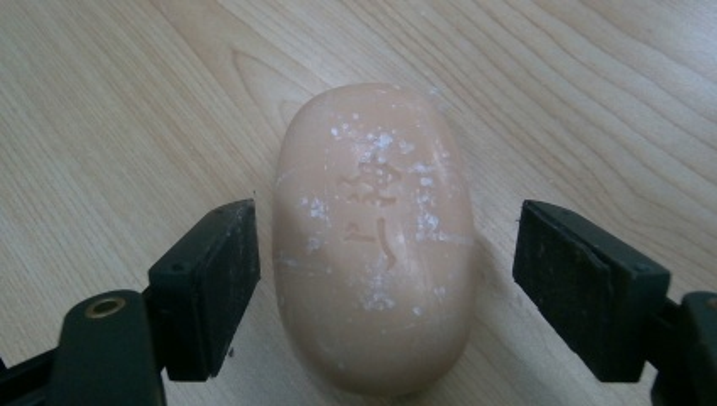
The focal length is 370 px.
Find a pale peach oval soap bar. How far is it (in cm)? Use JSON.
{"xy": [374, 249], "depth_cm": 9.4}
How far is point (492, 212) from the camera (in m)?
0.122
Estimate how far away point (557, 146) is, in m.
0.127
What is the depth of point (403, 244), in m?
0.094
